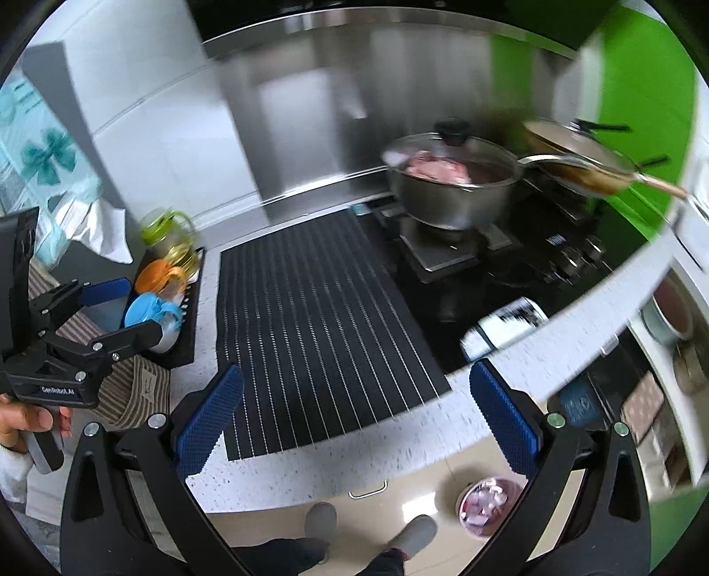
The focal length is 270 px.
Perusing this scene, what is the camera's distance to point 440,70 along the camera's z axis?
432 mm

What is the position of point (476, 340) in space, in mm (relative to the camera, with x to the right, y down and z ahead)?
(165, 71, 339)

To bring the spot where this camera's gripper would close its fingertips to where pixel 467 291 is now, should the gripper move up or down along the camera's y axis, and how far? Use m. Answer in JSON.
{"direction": "up", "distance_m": 0.030}

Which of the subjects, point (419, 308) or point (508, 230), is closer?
point (419, 308)

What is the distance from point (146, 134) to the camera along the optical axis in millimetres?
348

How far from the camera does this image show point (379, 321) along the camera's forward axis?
15.36 inches

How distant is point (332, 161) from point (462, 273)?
13.84 inches

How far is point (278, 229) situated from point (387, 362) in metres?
0.386

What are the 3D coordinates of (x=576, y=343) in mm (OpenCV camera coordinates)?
(336, 85, 306)

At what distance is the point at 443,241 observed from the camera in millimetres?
460

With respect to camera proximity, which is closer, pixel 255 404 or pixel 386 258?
pixel 255 404

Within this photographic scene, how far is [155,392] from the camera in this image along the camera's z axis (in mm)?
310

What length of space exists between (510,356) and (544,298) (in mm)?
127

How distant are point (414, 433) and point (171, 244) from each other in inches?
21.46

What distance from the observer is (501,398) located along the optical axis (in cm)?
8.0

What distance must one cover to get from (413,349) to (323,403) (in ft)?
0.450

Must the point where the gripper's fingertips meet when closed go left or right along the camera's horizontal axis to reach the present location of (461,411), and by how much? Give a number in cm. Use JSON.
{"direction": "right", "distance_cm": 12.9}

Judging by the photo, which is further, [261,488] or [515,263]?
[515,263]

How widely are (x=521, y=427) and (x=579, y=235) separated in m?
0.599

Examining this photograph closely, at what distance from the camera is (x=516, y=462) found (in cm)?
6.3

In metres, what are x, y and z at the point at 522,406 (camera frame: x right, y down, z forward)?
(0.056, 0.040, 0.072)

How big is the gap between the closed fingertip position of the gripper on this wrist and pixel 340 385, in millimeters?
225

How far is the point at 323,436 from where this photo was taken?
11.54 inches

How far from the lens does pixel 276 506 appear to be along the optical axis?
0.773 ft

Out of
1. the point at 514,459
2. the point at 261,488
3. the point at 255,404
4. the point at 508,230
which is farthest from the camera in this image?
the point at 508,230

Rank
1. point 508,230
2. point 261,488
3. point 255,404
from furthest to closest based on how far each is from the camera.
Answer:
point 508,230, point 255,404, point 261,488

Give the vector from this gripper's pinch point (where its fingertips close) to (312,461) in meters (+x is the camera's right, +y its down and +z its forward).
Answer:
(-0.050, 0.170, 0.143)
